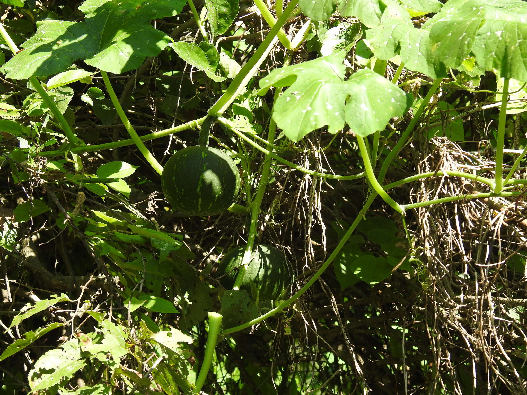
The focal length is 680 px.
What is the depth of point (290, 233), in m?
1.568
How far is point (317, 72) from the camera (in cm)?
105.9
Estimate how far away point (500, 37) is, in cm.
100.6
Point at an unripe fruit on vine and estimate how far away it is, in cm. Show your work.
Position in the image: (200, 181)
Endpoints: (161, 178), (239, 183)
Size in the image = √((239 - 161)² + (183 - 178)²) = 78 px
Physical size ≈ 14.8 cm
Depth = focal length × physical size / size in the image = 680 × 14.8 / 78 = 129.0 cm
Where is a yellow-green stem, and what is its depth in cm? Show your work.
Position in the image: (501, 138)
Endpoints: (497, 192), (505, 79)
Size in the image = √((505 - 497)² + (192 - 79)²) = 113 px
Physical size ≈ 19.0 cm
Depth = focal length × physical size / size in the image = 680 × 19.0 / 113 = 114.3 cm
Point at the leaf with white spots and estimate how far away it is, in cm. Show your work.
Position in the image: (331, 98)
Endpoints: (258, 92), (409, 104)
Size in the image = √((409 - 258)² + (104 - 92)²) = 151 px
Physical size ≈ 22.8 cm
Depth = focal length × physical size / size in the image = 680 × 22.8 / 151 = 102.7 cm
